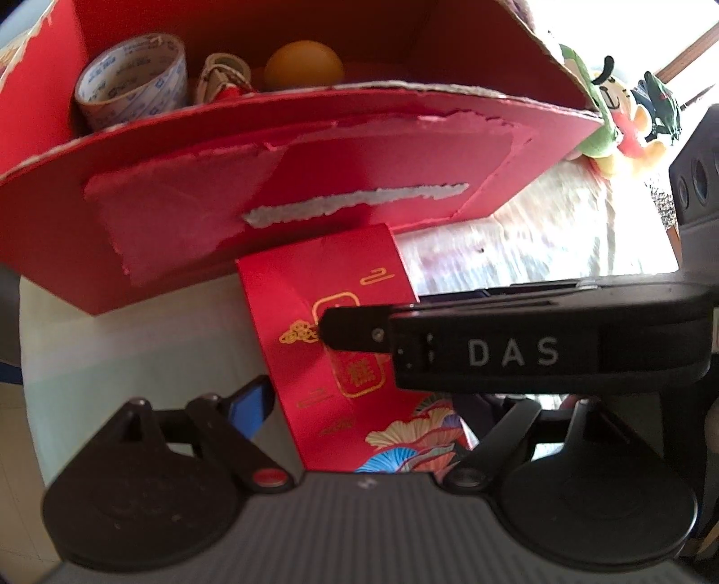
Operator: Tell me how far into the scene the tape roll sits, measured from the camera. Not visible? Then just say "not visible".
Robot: 0.171 m.
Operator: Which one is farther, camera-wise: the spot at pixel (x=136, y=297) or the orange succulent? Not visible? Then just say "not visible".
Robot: not visible
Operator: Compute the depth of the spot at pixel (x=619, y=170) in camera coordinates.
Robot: 0.298 m.
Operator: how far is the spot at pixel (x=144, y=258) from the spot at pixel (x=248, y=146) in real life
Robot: 0.075 m.
